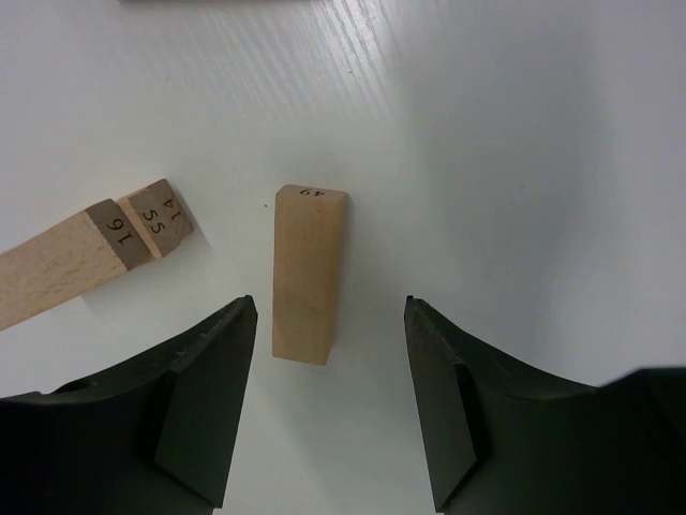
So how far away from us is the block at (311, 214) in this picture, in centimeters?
15.5 cm

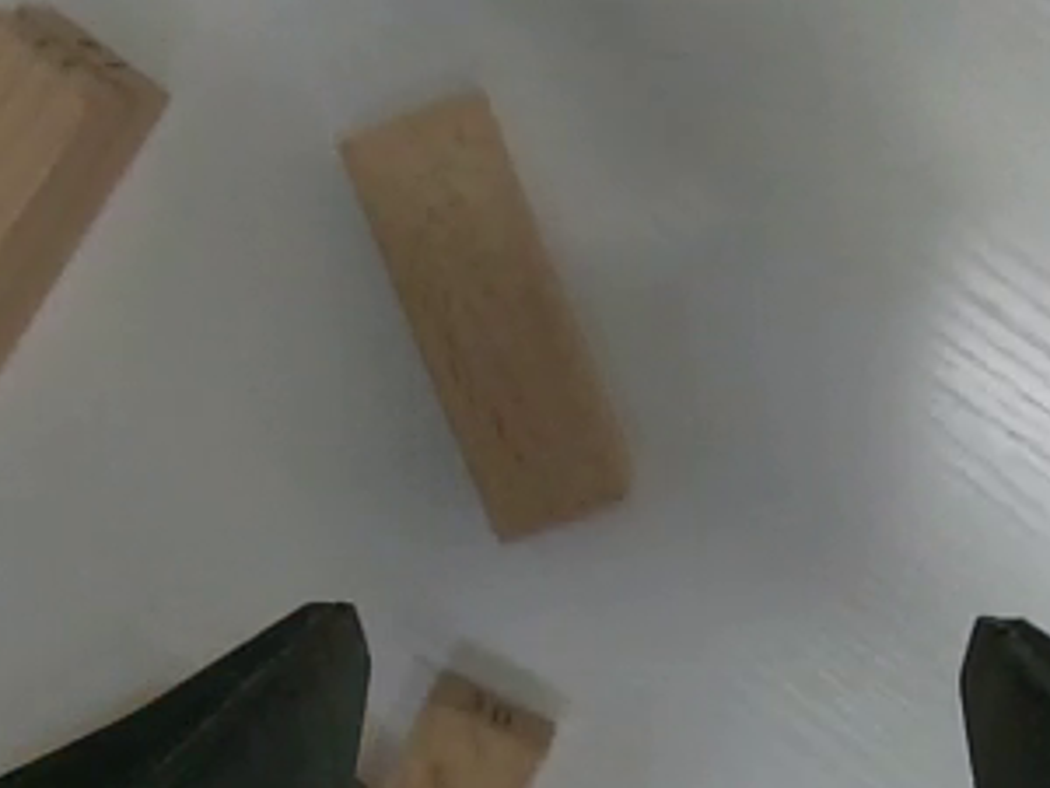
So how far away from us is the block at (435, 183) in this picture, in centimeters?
23.0 cm

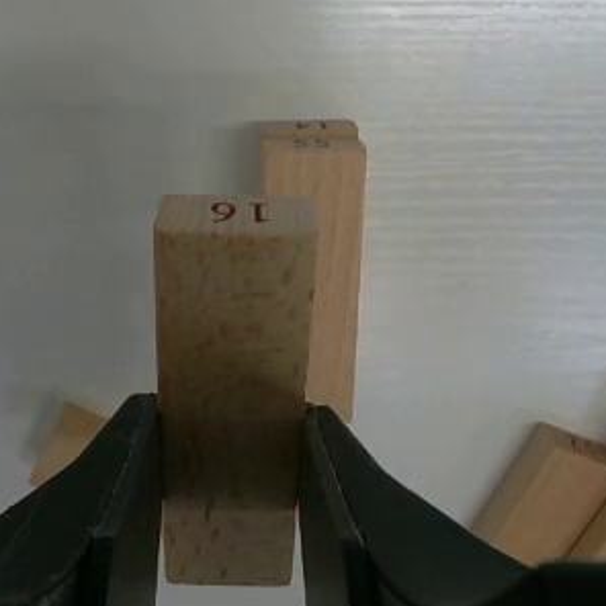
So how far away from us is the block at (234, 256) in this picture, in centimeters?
11.9 cm

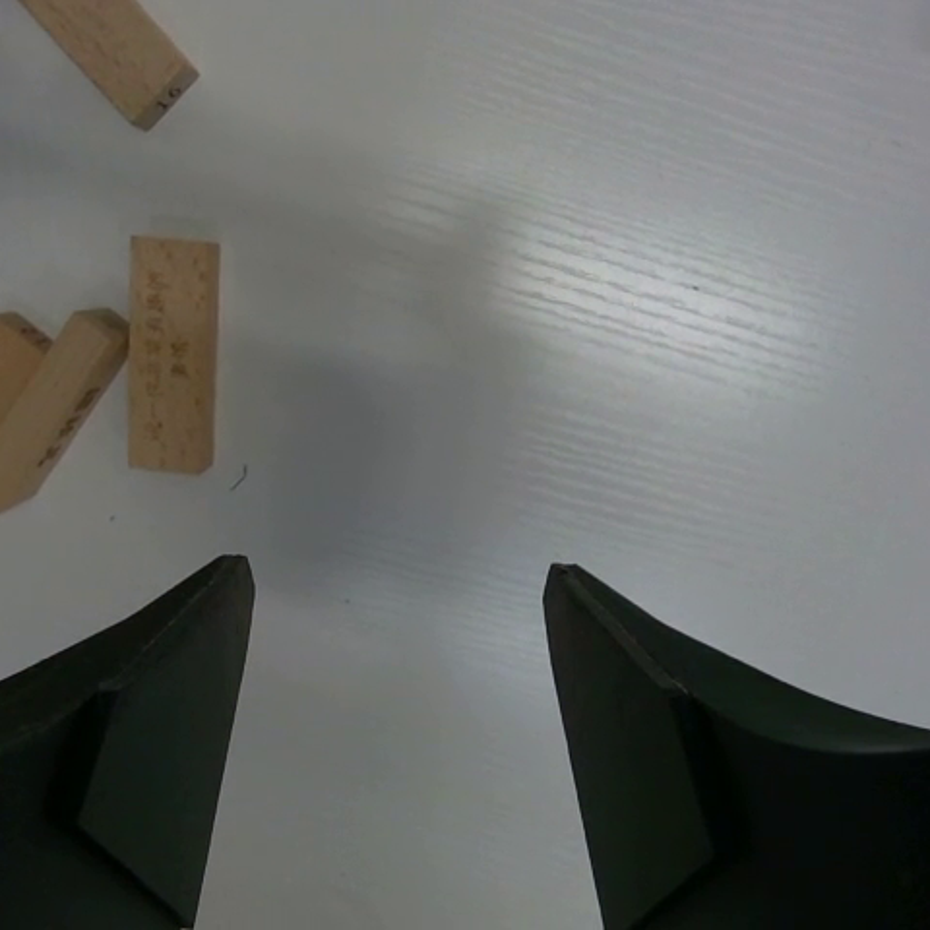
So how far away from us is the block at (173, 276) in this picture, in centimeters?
23.5 cm

